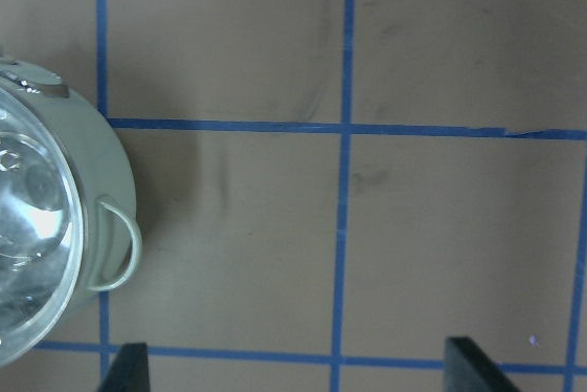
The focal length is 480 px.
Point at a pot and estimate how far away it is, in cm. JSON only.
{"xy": [29, 231], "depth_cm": 43.6}
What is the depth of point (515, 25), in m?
0.459
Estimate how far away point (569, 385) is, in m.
0.493
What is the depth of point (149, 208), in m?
0.496
